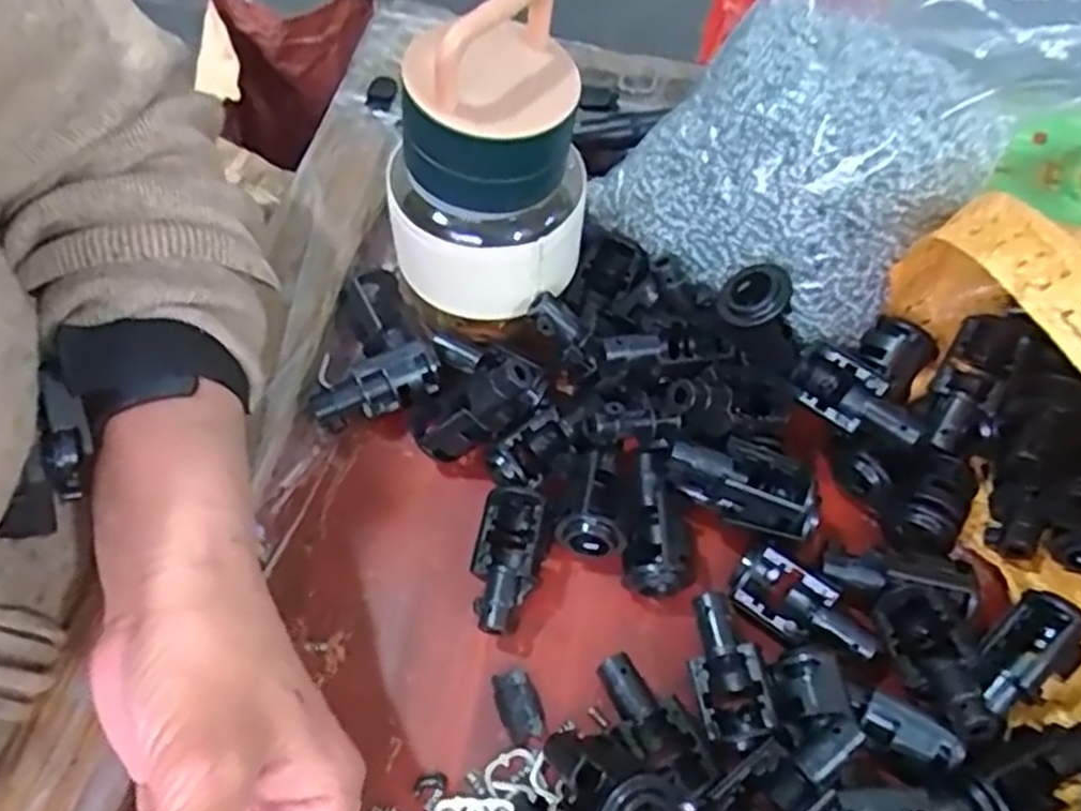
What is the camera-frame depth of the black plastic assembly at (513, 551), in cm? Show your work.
Opposite edges: (525, 487), (489, 633)
True span parallel to the image plane ≈ 5.6 cm
Span in pixels = sqrt((525 - 489)^2 + (633 - 487)^2) = 150 px
Focal length ≈ 780 px
Distance = focal length * true span / span in pixels = 780 * 5.6 / 150 = 29.1 cm
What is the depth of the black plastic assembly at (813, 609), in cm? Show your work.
Opposite edges: (736, 566), (876, 656)
True span parallel to the image plane ≈ 6.0 cm
Span in pixels = sqrt((876 - 736)^2 + (656 - 566)^2) = 166 px
Distance = focal length * true span / span in pixels = 780 * 6.0 / 166 = 28.2 cm
